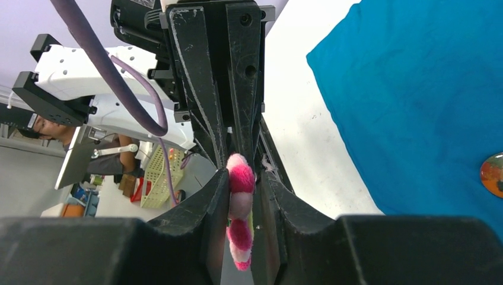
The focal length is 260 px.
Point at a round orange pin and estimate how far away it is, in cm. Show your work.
Pixel: (491, 169)
Edges: (491, 156), (491, 192)
Size in pixels = 192 − 156 = 36 px
Real size ≈ 3.4 cm
Distance = focal length × real size ÷ size in pixels = 260 × 3.4 ÷ 36 = 24.6 cm
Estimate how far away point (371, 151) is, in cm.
35.3
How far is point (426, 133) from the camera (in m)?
0.298
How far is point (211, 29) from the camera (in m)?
0.173
